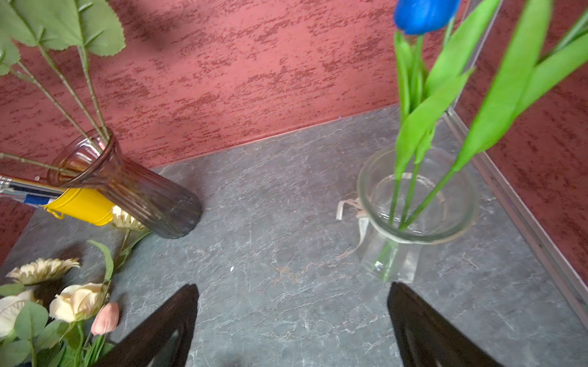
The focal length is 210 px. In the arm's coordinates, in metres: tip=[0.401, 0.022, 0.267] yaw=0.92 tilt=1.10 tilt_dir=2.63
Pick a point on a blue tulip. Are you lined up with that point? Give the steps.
Blue tulip: pixel (421, 17)
Spot straight below the gripper: (338, 323)
Error right in the image ~ 0.094 m
Error up in the image ~ 0.142 m
Image right, in the arm's axes = (cos(yaw), sin(yaw)) = (cos(0.92), sin(0.92)) = (0.606, 0.796)
Image up, in the arm's axes = (-sin(yaw), cos(yaw)) = (-0.796, 0.606)
Move = error right * image right + error up * image up = 0.094 * (0.606, 0.796) + 0.142 * (-0.796, 0.606) = (-0.056, 0.161) m
New position = tip + move = (0.401, 0.022) + (-0.056, 0.161) = (0.345, 0.183) m
Distance to move = sqrt((-0.056)**2 + 0.161**2) = 0.170 m
Lined up (within 0.02 m)? 0.170 >= 0.02, so no
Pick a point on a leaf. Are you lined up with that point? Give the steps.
Leaf: pixel (493, 121)
Spot straight below the gripper: (338, 323)
Error right in the image ~ 0.136 m
Error up in the image ~ 0.099 m
Image right, in the arm's axes = (cos(yaw), sin(yaw)) = (cos(0.92), sin(0.92)) = (0.606, 0.796)
Image up, in the arm's axes = (-sin(yaw), cos(yaw)) = (-0.796, 0.606)
Move = error right * image right + error up * image up = 0.136 * (0.606, 0.796) + 0.099 * (-0.796, 0.606) = (0.004, 0.168) m
New position = tip + move = (0.401, 0.022) + (0.004, 0.168) = (0.405, 0.190) m
Distance to move = sqrt(0.004**2 + 0.168**2) = 0.168 m
Lined up (within 0.02 m)? 0.168 >= 0.02, so no
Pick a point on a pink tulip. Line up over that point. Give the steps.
Pink tulip: pixel (105, 323)
Spot straight below the gripper: (338, 323)
Error right in the image ~ -0.390 m
Error up in the image ~ 0.000 m
Image right, in the arm's axes = (cos(yaw), sin(yaw)) = (cos(0.92), sin(0.92)) = (0.606, 0.796)
Image up, in the arm's axes = (-sin(yaw), cos(yaw)) = (-0.796, 0.606)
Move = error right * image right + error up * image up = -0.390 * (0.606, 0.796) + 0.000 * (-0.796, 0.606) = (-0.236, -0.310) m
New position = tip + move = (0.401, 0.022) + (-0.236, -0.310) = (0.165, -0.288) m
Distance to move = sqrt((-0.236)**2 + (-0.310)**2) = 0.390 m
Lined up already (within 0.02 m)? 0.390 >= 0.02, so no
